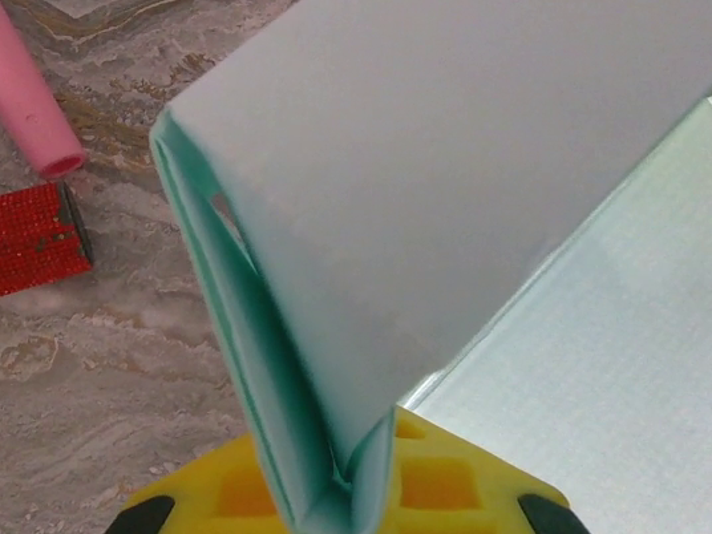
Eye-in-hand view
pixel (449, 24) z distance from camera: 6.6 cm
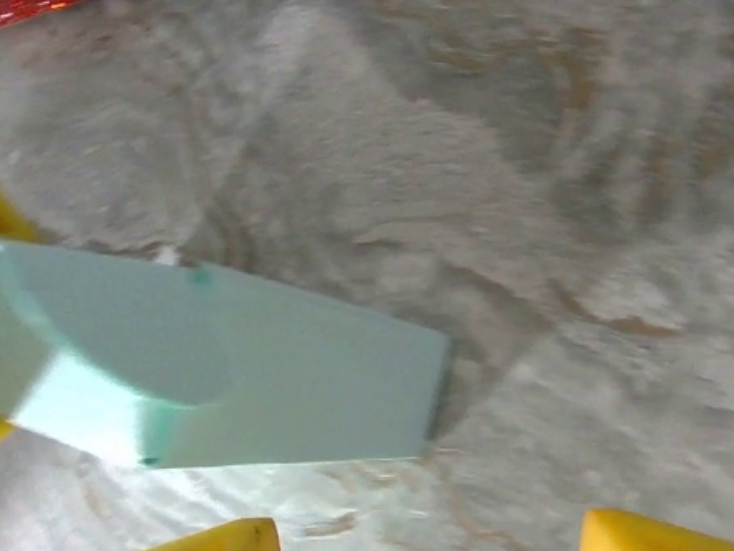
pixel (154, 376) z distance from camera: 11.1 cm
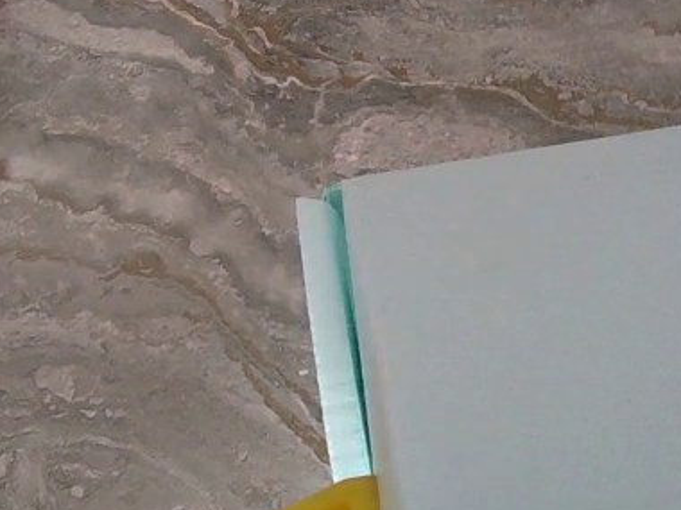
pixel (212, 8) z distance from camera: 22.2 cm
